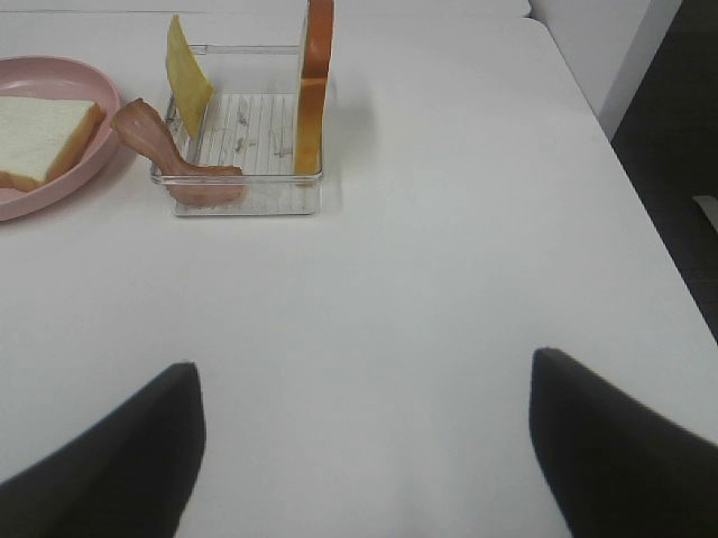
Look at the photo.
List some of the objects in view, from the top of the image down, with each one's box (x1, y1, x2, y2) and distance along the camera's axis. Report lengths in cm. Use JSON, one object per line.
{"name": "bread slice", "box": [294, 0, 334, 174], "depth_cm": 40.5}
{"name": "pink plate", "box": [0, 56, 120, 221], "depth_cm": 55.4}
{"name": "bread slice", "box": [0, 96, 104, 192], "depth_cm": 48.1}

